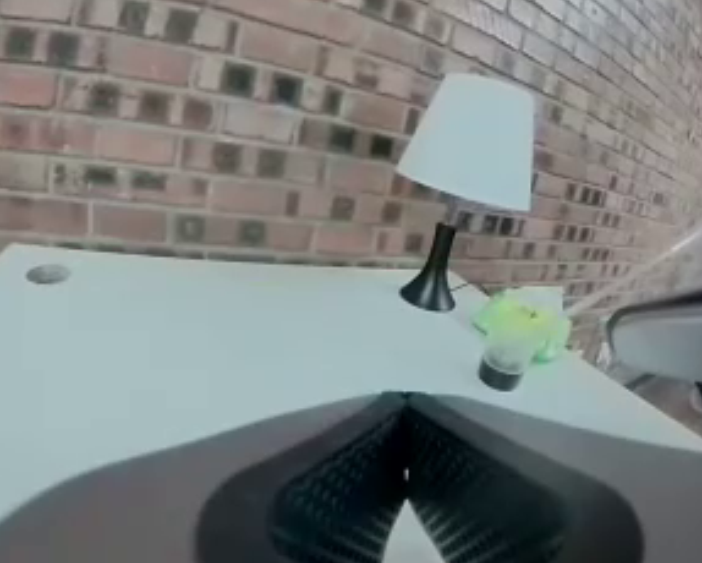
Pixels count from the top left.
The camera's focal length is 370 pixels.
(1) I'm trying to tell which is farther from the camera, the spot at pixel (700, 123) or the brick wall at (111, 1).
Solution: the spot at pixel (700, 123)
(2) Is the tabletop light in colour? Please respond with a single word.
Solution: Yes
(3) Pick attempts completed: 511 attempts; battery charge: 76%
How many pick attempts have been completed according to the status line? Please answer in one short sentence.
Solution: A total of 511 pick attempts have been completed.
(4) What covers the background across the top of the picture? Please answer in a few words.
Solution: A brick wall
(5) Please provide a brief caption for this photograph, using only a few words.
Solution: Gripper above a white desk with a lamp
